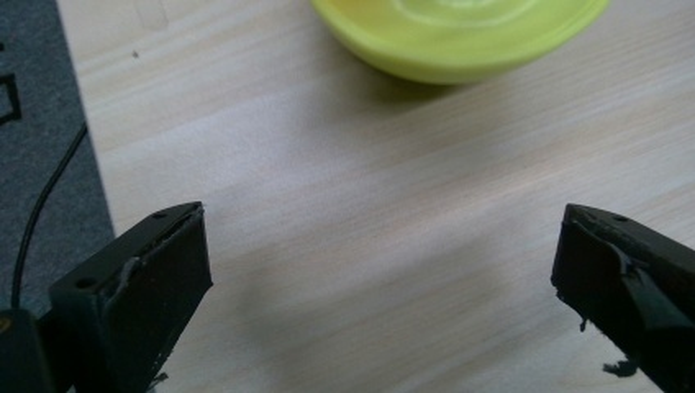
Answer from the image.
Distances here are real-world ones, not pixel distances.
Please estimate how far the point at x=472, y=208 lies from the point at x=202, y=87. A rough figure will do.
around 10 centimeters

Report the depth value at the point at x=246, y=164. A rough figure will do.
around 12 centimeters

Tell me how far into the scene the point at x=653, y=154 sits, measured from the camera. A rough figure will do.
around 12 centimeters

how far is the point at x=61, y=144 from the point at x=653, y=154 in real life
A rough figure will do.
around 100 centimeters

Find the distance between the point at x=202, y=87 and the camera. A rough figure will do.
around 13 centimeters

